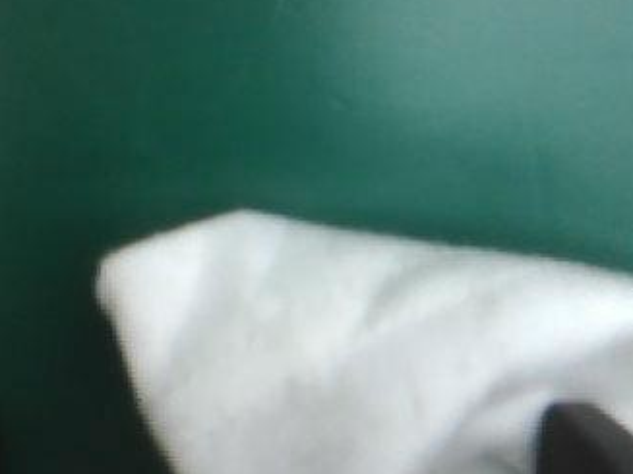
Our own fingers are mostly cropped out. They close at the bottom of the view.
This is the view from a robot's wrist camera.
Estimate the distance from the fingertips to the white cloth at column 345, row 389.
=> 1.5 cm
